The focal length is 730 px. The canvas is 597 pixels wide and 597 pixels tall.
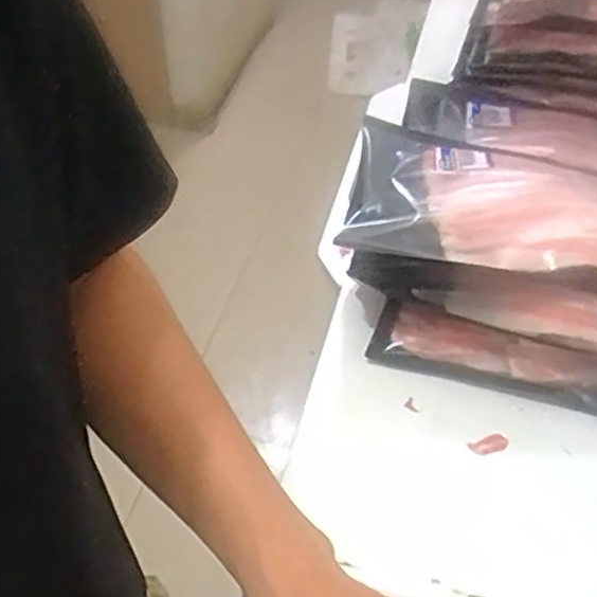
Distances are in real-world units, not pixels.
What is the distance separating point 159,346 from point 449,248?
0.24 meters

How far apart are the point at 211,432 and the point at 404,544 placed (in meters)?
0.19

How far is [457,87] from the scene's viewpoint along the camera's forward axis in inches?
30.32

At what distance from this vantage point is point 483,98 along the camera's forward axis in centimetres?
76.8

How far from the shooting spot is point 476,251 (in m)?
0.55

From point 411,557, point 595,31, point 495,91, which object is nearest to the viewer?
point 411,557

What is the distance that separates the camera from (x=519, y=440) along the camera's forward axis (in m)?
0.53

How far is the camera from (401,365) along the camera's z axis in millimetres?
570

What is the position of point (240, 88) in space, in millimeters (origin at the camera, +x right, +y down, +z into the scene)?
(-194, -709, 2426)

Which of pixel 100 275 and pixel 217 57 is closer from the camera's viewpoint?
pixel 100 275

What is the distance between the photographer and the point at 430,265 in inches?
21.97

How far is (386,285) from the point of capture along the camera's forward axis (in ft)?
1.89

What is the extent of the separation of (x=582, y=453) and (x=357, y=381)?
0.17 meters

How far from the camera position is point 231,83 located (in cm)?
243.3

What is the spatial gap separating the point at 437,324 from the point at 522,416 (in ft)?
0.30

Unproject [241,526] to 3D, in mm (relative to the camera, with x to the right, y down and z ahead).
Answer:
(-30, 121, 402)

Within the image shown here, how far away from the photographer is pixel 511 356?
0.56 meters

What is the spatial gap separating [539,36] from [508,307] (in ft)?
1.10

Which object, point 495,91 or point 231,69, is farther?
point 231,69

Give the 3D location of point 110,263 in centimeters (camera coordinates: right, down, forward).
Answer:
(-11.6, -2.2, 45.6)

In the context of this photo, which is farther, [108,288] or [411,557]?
[411,557]

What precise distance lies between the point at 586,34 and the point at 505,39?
83mm

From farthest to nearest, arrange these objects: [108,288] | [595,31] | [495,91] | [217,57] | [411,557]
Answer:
[217,57] → [495,91] → [595,31] → [411,557] → [108,288]
